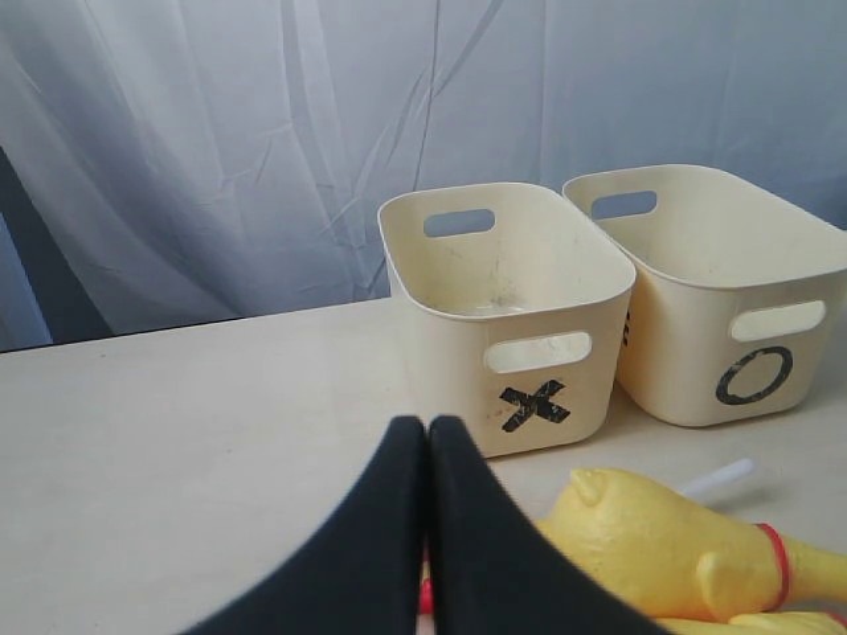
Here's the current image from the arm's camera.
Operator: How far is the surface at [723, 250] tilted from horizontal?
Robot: 78°.
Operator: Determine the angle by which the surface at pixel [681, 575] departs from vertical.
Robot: 33°.
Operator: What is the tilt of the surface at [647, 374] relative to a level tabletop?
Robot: 85°.
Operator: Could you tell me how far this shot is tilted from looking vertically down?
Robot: 58°.
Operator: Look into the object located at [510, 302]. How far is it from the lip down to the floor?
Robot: 137 millimeters.
